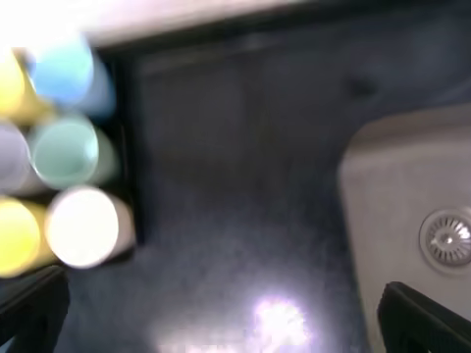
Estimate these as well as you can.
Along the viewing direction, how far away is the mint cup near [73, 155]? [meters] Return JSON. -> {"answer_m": 0.337}
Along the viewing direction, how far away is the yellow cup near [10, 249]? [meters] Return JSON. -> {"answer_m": 0.330}
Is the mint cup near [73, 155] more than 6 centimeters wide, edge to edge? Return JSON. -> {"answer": true}
